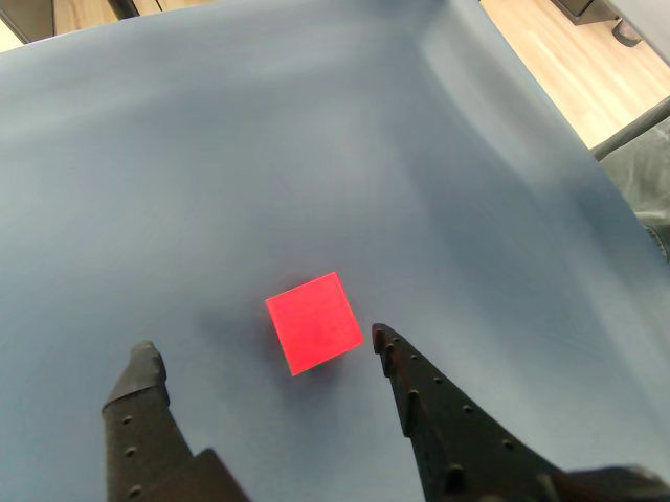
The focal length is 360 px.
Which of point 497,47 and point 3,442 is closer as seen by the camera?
point 3,442

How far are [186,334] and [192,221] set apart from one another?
0.062 metres

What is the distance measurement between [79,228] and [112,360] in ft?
0.244

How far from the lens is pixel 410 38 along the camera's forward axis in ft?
0.823

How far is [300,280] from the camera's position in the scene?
7.64 inches

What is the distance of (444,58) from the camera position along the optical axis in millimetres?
248

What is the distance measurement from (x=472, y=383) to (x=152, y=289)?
0.552 ft

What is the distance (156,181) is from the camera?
0.678ft

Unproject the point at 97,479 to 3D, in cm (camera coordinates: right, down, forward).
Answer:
(-10.1, 9.6, 15.4)

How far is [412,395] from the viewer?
0.096 meters

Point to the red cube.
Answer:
(314, 323)

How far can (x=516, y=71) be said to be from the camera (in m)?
0.246

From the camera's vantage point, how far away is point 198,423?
16.7cm

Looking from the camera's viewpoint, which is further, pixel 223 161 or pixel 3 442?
pixel 223 161

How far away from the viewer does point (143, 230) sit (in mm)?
196

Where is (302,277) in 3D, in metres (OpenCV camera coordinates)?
(-0.017, 0.012, 0.195)

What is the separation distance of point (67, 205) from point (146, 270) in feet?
0.195
